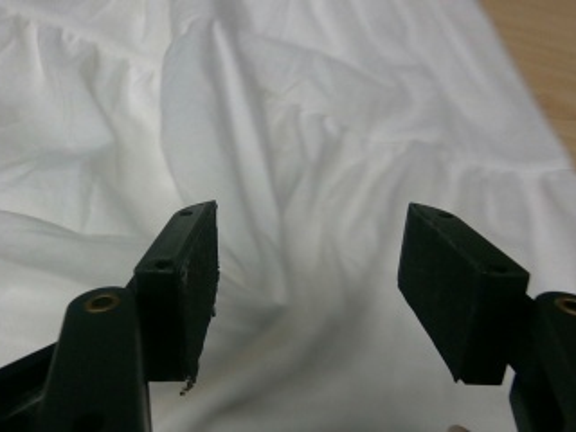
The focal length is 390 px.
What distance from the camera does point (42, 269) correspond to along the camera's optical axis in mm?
193

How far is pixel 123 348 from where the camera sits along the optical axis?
0.056m

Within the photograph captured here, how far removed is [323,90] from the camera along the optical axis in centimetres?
28.1

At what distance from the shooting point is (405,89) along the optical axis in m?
0.286

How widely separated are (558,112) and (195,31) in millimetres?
277

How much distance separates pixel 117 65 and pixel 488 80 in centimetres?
27.6

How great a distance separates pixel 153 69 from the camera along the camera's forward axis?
0.926ft

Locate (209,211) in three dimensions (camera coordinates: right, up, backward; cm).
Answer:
(-2.0, 0.1, -9.9)

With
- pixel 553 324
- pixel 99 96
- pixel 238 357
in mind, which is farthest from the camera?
pixel 99 96

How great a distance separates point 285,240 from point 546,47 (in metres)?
0.286

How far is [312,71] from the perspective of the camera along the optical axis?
293 millimetres

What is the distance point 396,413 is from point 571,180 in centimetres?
18.1

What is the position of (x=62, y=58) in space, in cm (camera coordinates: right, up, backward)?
(-16.8, 11.7, -28.1)

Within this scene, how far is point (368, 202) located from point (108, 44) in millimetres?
234

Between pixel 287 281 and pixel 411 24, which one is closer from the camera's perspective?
pixel 287 281

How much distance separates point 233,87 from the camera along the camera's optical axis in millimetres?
275

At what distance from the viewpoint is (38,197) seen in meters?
0.213

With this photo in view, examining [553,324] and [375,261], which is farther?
[375,261]

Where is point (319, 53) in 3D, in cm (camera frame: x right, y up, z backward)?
(2.4, 12.8, -30.7)

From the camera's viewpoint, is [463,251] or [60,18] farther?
[60,18]

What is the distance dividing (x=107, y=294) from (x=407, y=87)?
271 millimetres

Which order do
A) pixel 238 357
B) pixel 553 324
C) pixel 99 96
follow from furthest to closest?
1. pixel 99 96
2. pixel 238 357
3. pixel 553 324

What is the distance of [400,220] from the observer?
22.2cm
